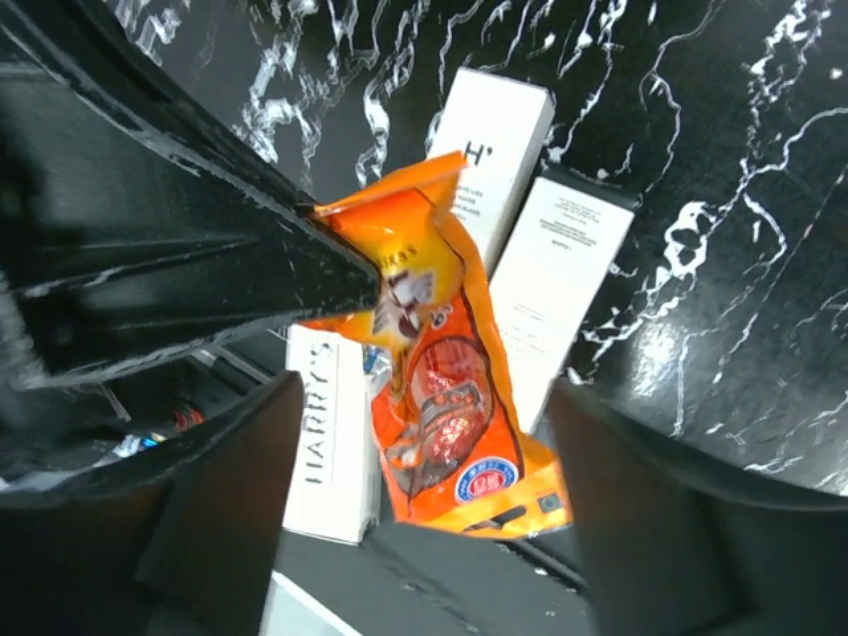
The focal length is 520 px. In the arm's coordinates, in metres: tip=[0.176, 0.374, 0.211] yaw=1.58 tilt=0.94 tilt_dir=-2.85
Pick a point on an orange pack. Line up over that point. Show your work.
Orange pack: pixel (464, 473)
Spot straight below the gripper: (445, 384)
Gap right in the image ≈ -0.002 m
Gap up in the image ≈ -0.035 m
Image right, in the arm's axes = (cos(yaw), sin(yaw)) = (cos(1.58), sin(1.58)) = (-0.009, 1.000)
Image up, in the arm's axes = (-sin(yaw), cos(yaw)) = (-1.000, -0.009)
Move = gap right · image right + gap up · image up = -0.002 · (-0.009, 1.000) + (-0.035) · (-1.000, -0.009) = (0.035, -0.002) m
Target = tip + move = (0.176, 0.374) + (0.035, -0.002) = (0.211, 0.372) m
Length of the move = √(0.035² + (-0.002)²) = 0.035 m
Already lined up (within 0.02 m)? 0.035 ≥ 0.02, so no
